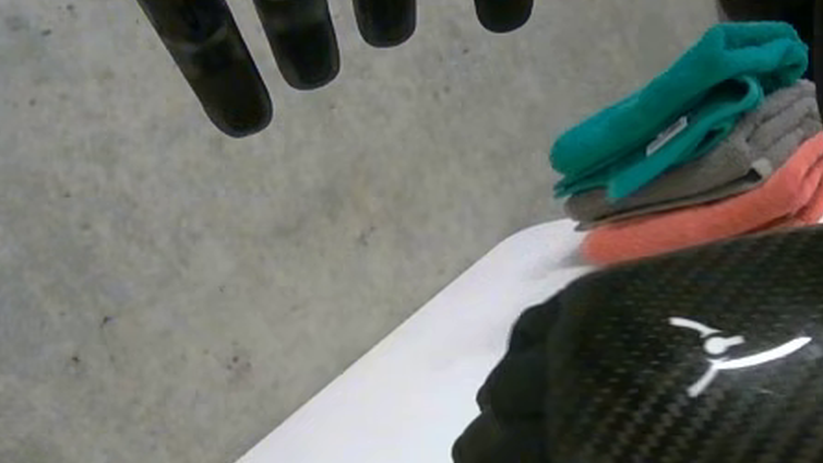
Q: Is the strip of image to the left of the cloth at <670, 124> wider than the strip to its right?
A: yes
Q: Would shoving the garment at <798, 194> rightward bring it closer to the middle of the picture?
A: no
